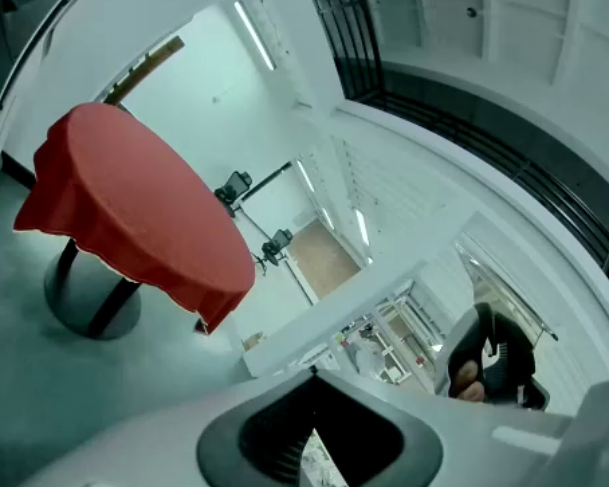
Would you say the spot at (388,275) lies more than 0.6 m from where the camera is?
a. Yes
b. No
a.
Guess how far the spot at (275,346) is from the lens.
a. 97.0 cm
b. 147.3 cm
b.
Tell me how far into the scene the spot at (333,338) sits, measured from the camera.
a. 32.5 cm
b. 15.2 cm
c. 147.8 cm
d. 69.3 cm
c.
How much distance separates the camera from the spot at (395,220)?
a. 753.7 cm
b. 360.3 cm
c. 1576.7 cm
b.
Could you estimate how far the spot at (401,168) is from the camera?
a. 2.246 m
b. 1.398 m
a.
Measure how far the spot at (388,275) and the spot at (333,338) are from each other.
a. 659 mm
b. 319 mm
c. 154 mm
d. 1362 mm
a.
